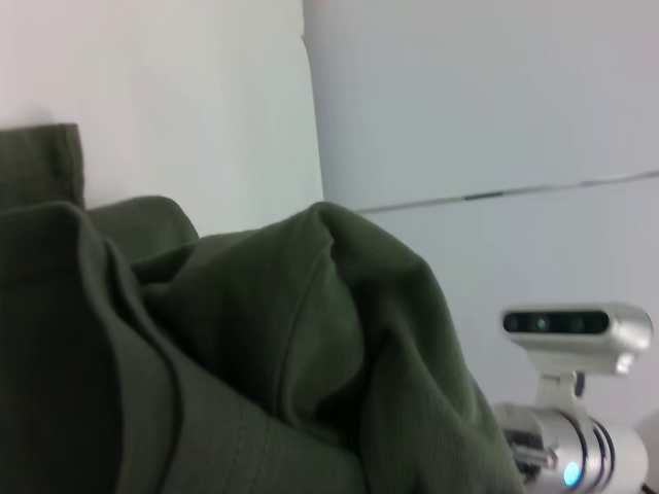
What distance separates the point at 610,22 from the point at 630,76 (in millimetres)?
60

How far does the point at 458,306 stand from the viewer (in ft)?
2.257

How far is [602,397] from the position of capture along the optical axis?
65.3 centimetres

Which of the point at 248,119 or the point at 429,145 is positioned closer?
the point at 248,119

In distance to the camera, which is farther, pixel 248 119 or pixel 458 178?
pixel 458 178

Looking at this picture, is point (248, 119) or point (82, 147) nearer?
point (82, 147)

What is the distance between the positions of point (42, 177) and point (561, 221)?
54.9cm

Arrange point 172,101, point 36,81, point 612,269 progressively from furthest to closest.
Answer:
1. point 612,269
2. point 172,101
3. point 36,81

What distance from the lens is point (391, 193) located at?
703 millimetres

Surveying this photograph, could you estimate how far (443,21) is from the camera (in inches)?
26.93

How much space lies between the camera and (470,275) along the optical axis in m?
0.685

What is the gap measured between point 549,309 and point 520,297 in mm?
245

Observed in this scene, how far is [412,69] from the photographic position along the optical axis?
0.694 metres

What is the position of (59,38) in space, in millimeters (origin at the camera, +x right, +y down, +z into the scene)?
(-113, -92, 273)

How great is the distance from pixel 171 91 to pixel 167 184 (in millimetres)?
60

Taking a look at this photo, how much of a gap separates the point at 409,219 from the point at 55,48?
0.481 meters

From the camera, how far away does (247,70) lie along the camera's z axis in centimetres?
50.6

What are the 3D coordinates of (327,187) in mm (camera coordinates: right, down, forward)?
(6, -73, 722)

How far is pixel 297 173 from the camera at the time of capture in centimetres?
61.1

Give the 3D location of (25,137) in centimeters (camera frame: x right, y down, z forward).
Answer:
(-11.2, -4.3, 23.8)

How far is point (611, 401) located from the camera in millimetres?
652

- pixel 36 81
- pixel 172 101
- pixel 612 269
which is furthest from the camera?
pixel 612 269

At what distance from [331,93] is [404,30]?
0.104 metres
